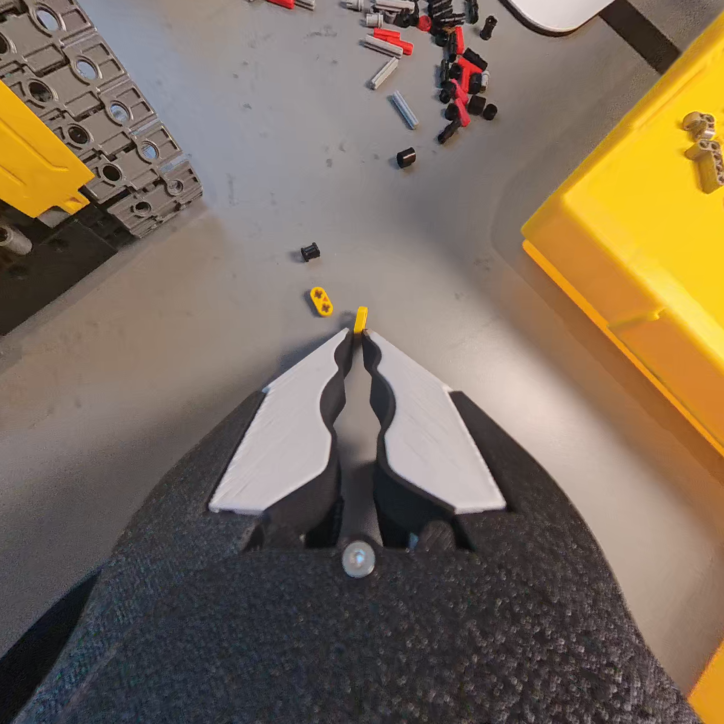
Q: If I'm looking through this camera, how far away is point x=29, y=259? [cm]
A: 11.1 cm
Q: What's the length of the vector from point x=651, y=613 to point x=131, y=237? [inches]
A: 12.2 in
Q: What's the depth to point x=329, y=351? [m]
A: 0.115 m
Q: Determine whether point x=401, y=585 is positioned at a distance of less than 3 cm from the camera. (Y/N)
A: N
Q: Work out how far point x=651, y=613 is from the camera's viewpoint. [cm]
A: 15.4 cm
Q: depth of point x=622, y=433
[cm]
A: 16.6 cm
